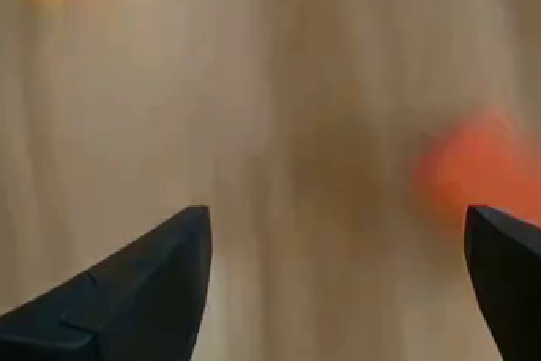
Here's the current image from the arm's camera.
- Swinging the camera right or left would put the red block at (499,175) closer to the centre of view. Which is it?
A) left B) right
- B
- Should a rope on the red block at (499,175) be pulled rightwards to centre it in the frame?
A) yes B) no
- B
